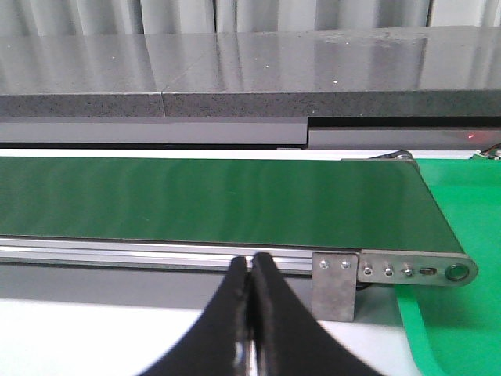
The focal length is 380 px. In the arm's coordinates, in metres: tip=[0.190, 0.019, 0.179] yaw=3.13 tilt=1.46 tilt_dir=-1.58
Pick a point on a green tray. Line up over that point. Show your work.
Green tray: pixel (462, 227)
Where the gripper would land: below the picture
Offset right in the picture ≈ 0.222 m
Offset up in the picture ≈ 0.263 m
Picture right, in the arm's axes = (cos(yaw), sin(yaw)) = (cos(3.13), sin(3.13)) = (-1.000, 0.012)
Picture up, in the arm's axes = (-sin(yaw), cos(yaw)) = (-0.012, -1.000)
Move = offset right * picture right + offset up * picture up = 0.222 * (-1.000, 0.012) + 0.263 * (-0.012, -1.000) = (-0.225, -0.260) m
Target = tip + move = (0.190, 0.019) + (-0.225, -0.260) = (-0.035, -0.241) m
Distance to move = sqrt((-0.225)^2 + (-0.260)^2) = 0.344 m
Lined up to begin with (within 0.02 m)? 0.344 >= 0.02, so no
